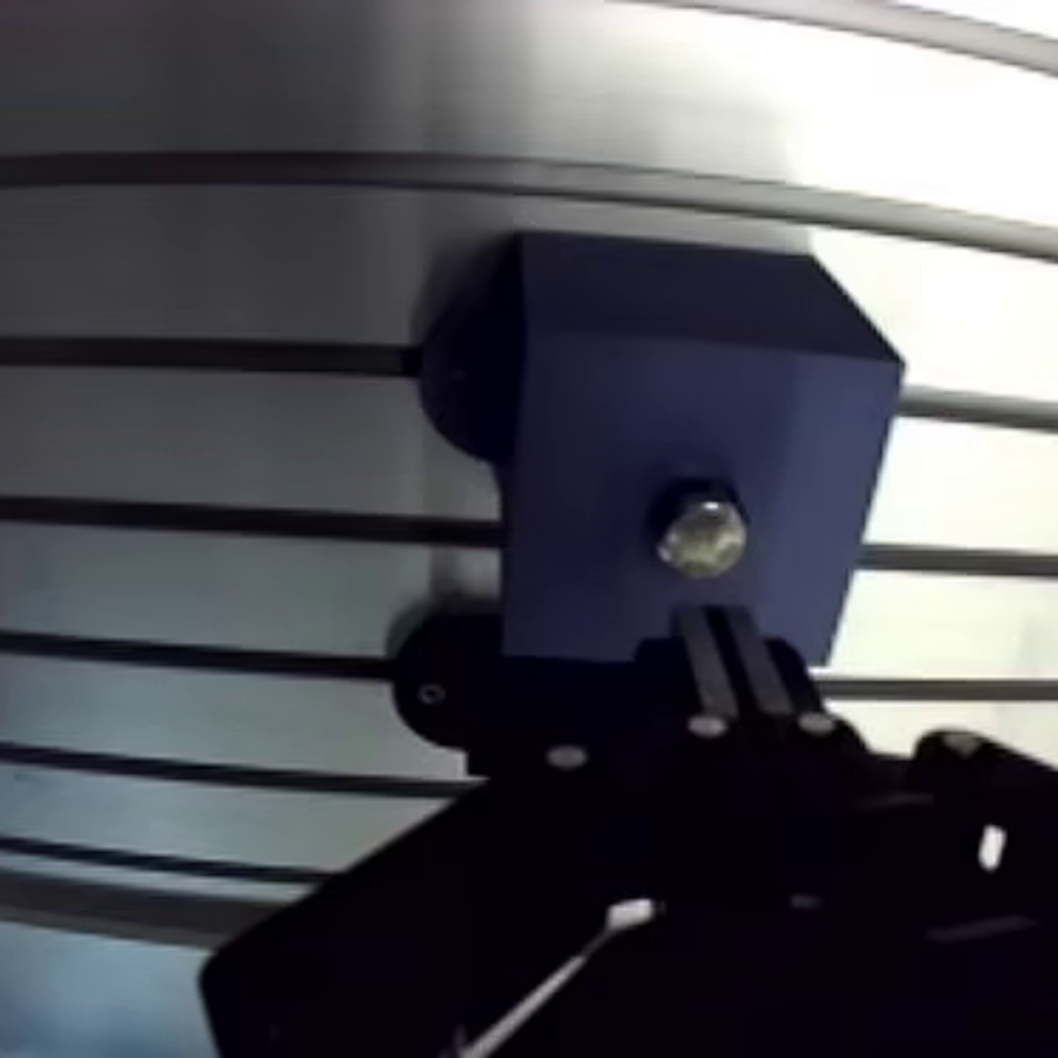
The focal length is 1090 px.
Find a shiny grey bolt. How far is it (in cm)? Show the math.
Position in the image: (702, 537)
Opposite edges: (685, 574), (724, 495)
Span in the image = √((724 - 685)² + (574 - 495)²) = 88 px
True span ≈ 1.8 cm
Depth = focal length × true span / span in the image = 1090 × 1.8 / 88 = 22.3 cm
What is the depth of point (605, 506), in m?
0.217
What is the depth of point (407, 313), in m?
0.267
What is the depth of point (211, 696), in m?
0.332
